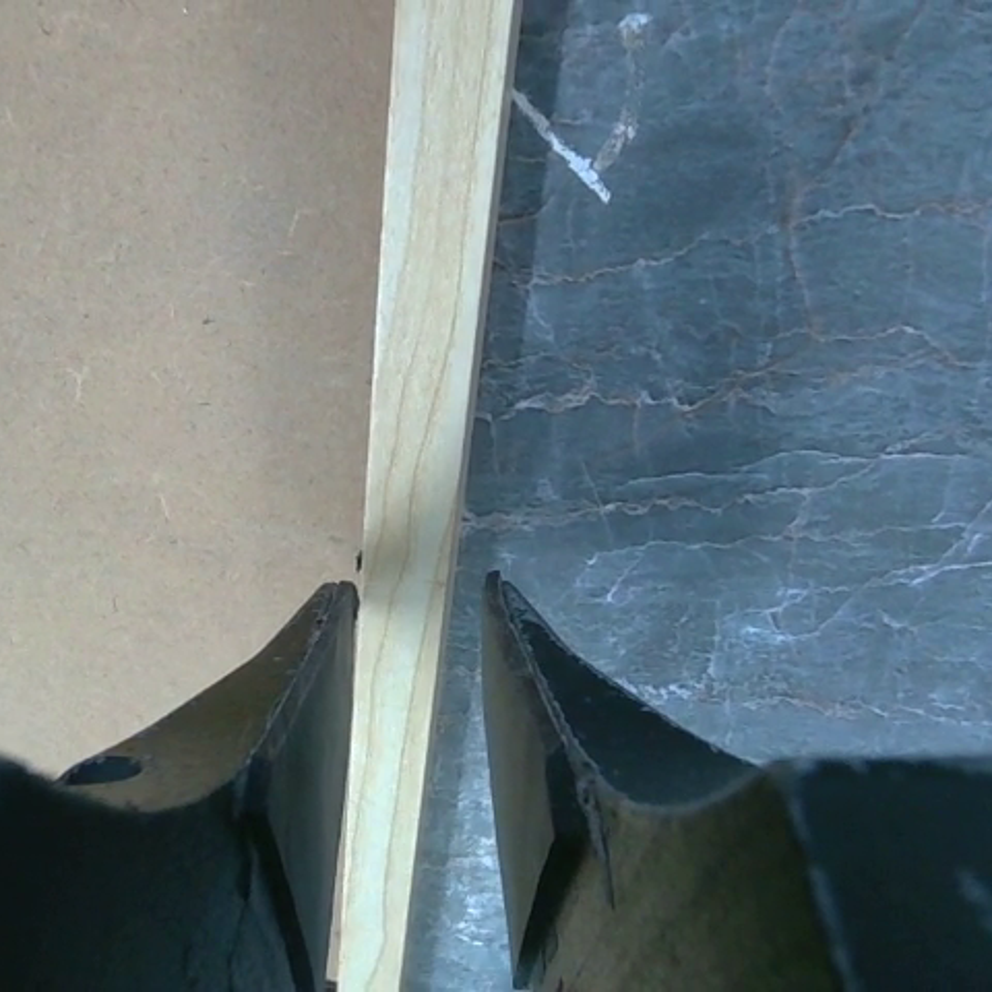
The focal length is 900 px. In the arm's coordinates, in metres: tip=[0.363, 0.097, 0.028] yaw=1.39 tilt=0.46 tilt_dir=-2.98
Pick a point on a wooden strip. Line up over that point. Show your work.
Wooden strip: at (432, 102)
Going straight down, the gripper lands at: (422, 579)
Error right in the image ≈ 0.001 m
Error up in the image ≈ 0.076 m
Image right, in the arm's axes = (cos(yaw), sin(yaw)) = (cos(1.39), sin(1.39)) = (0.180, 0.984)
Image up, in the arm's axes = (-sin(yaw), cos(yaw)) = (-0.984, 0.180)
Move = error right × image right + error up × image up = 0.001 × (0.180, 0.984) + 0.076 × (-0.984, 0.180) = (-0.075, 0.015) m
Goal = tip + move = (0.363, 0.097) + (-0.075, 0.015) = (0.288, 0.112) m
Length of the move = √((-0.075)² + 0.015²) = 0.076 m
Lined up already (within 0.02 m)? 0.076 ≥ 0.02, so no
